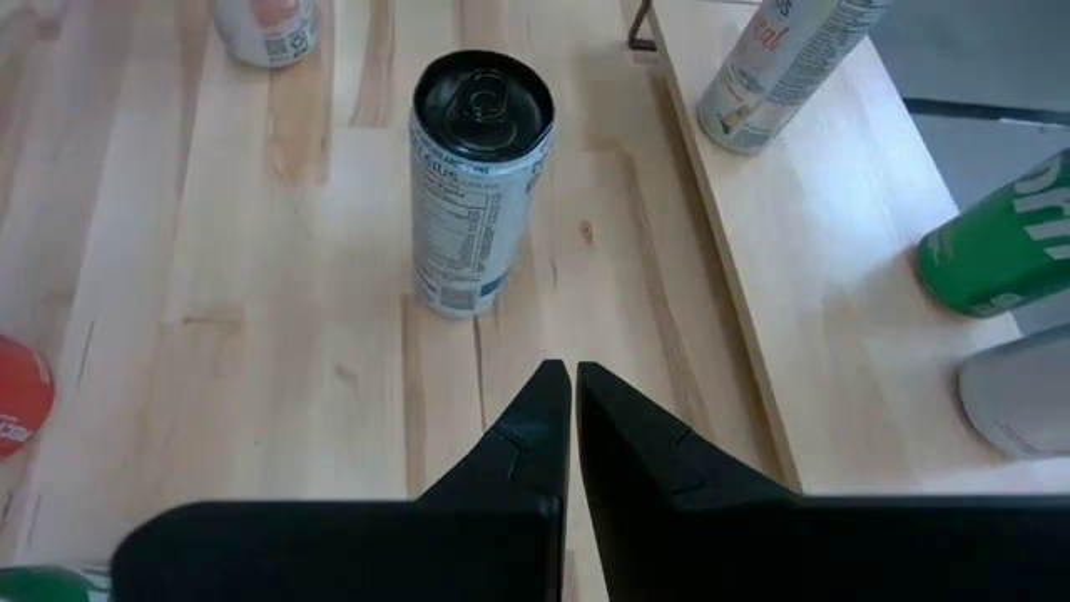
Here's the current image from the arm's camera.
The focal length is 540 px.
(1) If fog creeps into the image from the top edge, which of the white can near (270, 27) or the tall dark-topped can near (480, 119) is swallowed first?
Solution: the white can
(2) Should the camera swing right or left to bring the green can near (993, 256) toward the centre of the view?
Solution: right
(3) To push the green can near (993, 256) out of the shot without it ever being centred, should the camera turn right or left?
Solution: left
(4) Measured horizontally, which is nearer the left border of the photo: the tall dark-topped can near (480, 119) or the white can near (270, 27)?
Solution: the white can
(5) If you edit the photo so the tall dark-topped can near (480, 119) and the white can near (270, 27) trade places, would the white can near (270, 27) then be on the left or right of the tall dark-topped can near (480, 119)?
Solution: right
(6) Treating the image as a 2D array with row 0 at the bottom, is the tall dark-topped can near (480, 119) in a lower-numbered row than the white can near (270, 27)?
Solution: yes
